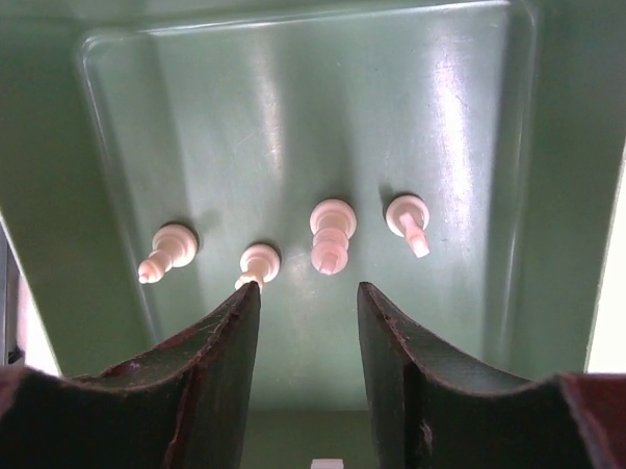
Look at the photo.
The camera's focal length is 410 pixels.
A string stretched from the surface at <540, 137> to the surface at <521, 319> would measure 79 millimeters.
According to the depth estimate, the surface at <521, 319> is 177 millimeters from the camera.
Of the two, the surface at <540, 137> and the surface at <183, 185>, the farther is the surface at <183, 185>.
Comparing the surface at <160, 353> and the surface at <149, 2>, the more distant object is the surface at <149, 2>.
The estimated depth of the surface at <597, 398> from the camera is 32 millimeters.
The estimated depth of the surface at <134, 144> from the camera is 173 millimeters.
